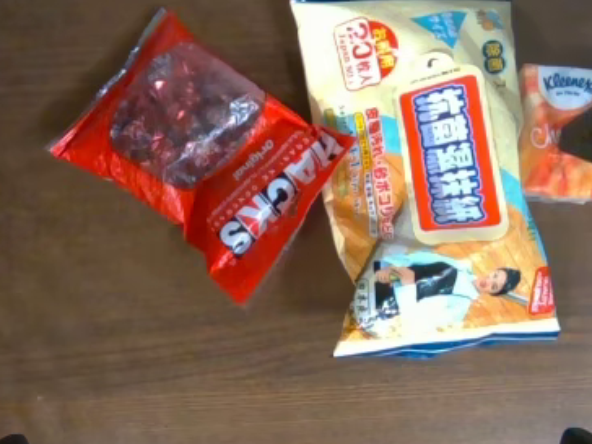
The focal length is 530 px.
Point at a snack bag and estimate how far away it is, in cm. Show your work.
Location: (184, 134)
Edges: (114, 77), (300, 225)
Size in the image = sqrt((300 - 114)**2 + (225 - 77)**2) = 238 px
Physical size ~ 13.8 cm
Distance = focal length * physical size / size in the image = 530 * 13.8 / 238 = 30.7 cm
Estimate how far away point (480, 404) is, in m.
0.331
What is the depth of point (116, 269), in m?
0.336
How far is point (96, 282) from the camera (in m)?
0.337
